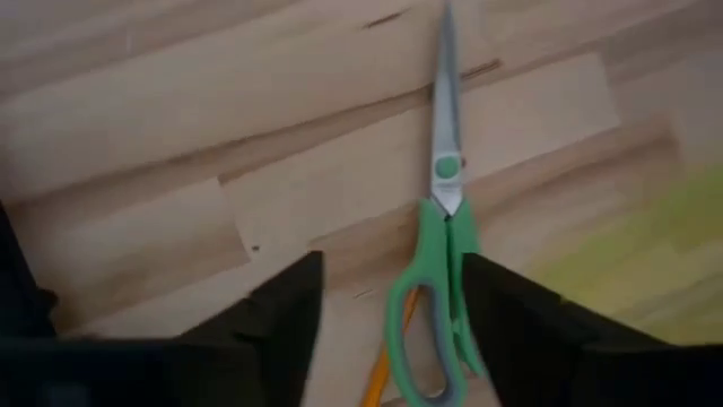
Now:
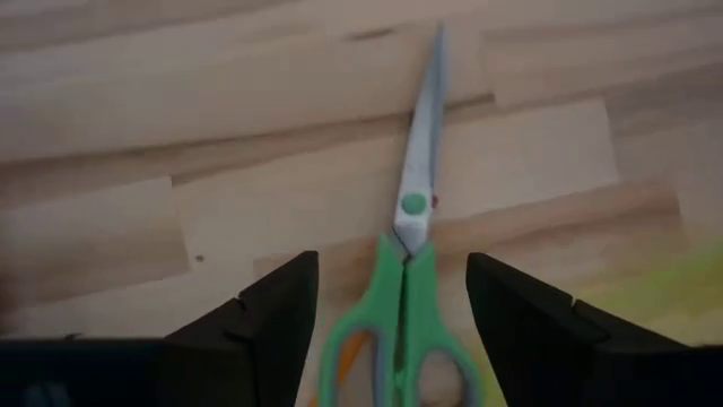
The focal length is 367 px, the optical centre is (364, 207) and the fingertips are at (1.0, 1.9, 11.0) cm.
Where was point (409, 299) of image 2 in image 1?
[455, 252]
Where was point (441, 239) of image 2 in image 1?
[475, 194]
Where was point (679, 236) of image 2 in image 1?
[680, 167]
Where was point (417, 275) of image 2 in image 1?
[459, 229]
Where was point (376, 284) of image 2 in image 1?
[425, 242]
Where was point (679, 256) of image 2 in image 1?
[682, 184]
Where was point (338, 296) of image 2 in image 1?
[387, 261]
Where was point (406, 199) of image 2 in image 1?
[438, 165]
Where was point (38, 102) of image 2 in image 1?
[82, 126]
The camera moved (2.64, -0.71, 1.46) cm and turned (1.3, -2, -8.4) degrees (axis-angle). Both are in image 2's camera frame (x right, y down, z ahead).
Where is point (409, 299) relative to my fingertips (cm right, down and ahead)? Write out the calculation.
Same point in image 1: (455, 252)
Lens distortion: small
Corrected for the turn = (455, 252) rotated by (-1.3, 2, 8.4) degrees = (461, 275)
Parallax in x = 461 − 409 = 52 px
Pixels from centre = 461 − 364 = 97 px
Depth = (focal length × move right − pixels from centre × move ahead) / parallax = (367 × 2.64 − 97 × 1.46) / 52 = (968.88 − 141.62) / 52 = 827.26 / 52 = 15.9 cm
Right of the camera = (x − centre x) × depth / focal length = (409 − 364) × 15.9 / 367 = 1.9 cm
Down from the camera = (y − centre y) × depth / focal length = (299 − 207) × 15.9 / 367 = 4.0 cm
Offset = (right, down, depth) − fingertips = (1.9, 4.0, 15.9) − (1.0, 1.9, 11.0) = (0.9, 2.1, 4.9) cm
Would the fingertips close on that exact spot? no
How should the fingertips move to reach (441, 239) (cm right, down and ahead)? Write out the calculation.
Same point in image 1: (475, 194)
Lens distortion: small
Corrected for the turn = (475, 194) rotated by (-1.3, 2, 8.4) degrees = (489, 220)
Parallax in x = 489 − 441 = 48 px
Pixels from centre = 489 − 364 = 125 px
Depth = (focal length × move right − pixels from centre × move ahead) / parallax = (367 × 2.64 − 125 × 1.46) / 48 = (968.88 − 182.5) / 48 = 786.38 / 48 = 16.4 cm
Right of the camera = (x − centre x) × depth / focal length = (441 − 364) × 16.4 / 367 = 3.4 cm
Down from the camera = (y − centre y) × depth / focal length = (239 − 207) × 16.4 / 367 = 1.4 cm
Offset = (right, down, depth) − fingertips = (3.4, 1.4, 16.4) − (1.0, 1.9, 11.0) = (2.4, -0.5, 5.4) cm
Would the fingertips close on that exact spot? no
